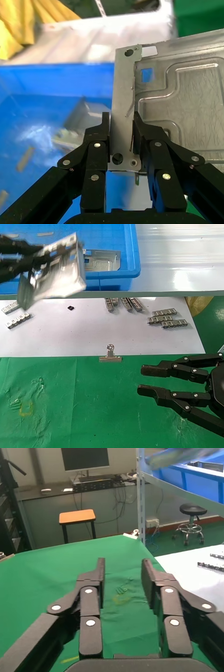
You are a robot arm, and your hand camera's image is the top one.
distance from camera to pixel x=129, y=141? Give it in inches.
6.0
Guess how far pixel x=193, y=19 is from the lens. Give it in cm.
143.5
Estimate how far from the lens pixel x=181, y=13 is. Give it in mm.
1450
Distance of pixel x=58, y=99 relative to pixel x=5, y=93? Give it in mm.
135
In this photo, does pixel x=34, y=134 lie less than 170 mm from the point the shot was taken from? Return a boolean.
False
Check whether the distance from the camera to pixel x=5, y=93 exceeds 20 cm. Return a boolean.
True
